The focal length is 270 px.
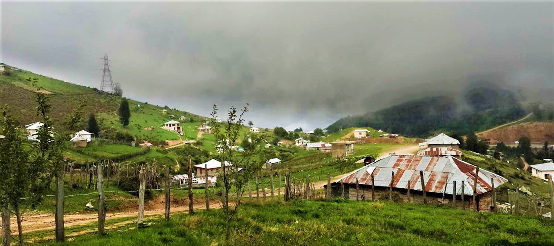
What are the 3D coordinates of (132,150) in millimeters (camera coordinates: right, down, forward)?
(-34337, 6578, 63531)

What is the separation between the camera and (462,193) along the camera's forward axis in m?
19.4

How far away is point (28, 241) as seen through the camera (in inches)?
473

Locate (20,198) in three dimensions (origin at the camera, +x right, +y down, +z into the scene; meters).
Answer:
(-7.15, 2.11, 7.46)

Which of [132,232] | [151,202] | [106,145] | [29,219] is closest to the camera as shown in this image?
[132,232]

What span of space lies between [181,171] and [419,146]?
6463 cm

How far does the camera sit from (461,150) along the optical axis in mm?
69062

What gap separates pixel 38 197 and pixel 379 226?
13401 mm

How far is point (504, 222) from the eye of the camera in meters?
14.0

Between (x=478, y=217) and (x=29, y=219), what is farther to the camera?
(x=29, y=219)

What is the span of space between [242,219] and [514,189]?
40501 millimetres

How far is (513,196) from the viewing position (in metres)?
25.1

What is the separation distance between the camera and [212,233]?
36.8ft

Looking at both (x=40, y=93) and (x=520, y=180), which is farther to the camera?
(x=520, y=180)

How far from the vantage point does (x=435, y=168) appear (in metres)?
25.1

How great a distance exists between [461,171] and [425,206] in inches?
286

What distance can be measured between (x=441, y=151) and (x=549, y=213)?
32.9 meters

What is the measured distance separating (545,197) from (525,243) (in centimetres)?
3354

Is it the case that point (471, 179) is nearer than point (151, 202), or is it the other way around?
point (471, 179)

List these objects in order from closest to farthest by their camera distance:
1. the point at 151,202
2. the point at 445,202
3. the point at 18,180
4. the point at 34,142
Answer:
the point at 18,180, the point at 34,142, the point at 445,202, the point at 151,202

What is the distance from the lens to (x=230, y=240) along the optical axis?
33.5ft

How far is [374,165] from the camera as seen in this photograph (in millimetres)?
28531

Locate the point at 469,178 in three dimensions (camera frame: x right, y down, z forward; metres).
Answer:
(16.12, 4.64, 22.39)
